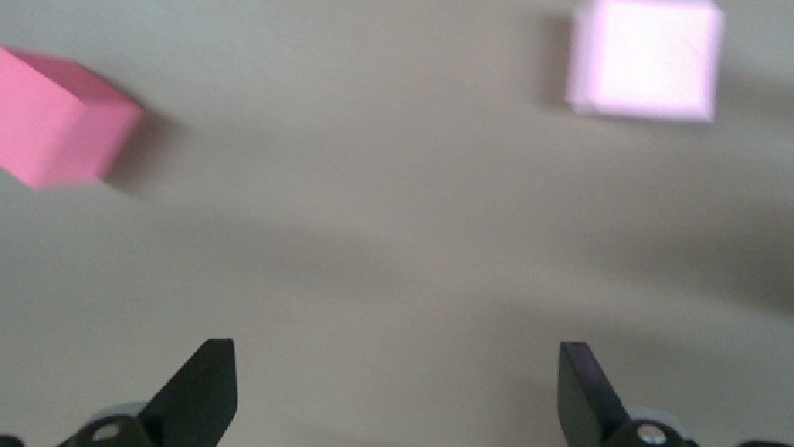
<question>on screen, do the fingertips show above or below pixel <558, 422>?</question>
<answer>The fingertips appear above pixel <558, 422> in the photo.</answer>
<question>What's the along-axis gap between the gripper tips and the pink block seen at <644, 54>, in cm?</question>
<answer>About 14.1 cm, forward only.</answer>
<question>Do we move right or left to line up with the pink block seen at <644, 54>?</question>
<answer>Right!</answer>
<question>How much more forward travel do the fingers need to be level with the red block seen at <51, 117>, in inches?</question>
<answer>Estimated 6.1 in.</answer>
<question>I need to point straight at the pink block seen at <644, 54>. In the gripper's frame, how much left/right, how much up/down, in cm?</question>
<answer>Shift 12.5 cm to the right and 11.0 cm up.</answer>
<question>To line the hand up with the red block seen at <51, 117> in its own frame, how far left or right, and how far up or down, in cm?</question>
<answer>The alignment correction needed for the red block seen at <51, 117> in gripper coordinates is 20.7 cm to the left and 7.6 cm up.</answer>
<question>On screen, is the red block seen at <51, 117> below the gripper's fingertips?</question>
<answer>No.</answer>
